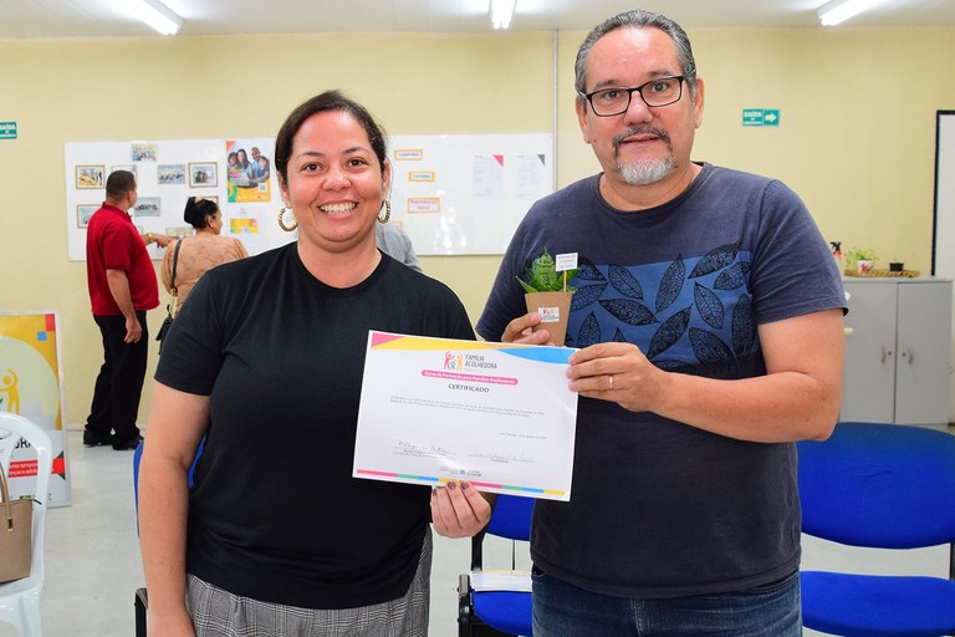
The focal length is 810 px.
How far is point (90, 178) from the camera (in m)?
6.36
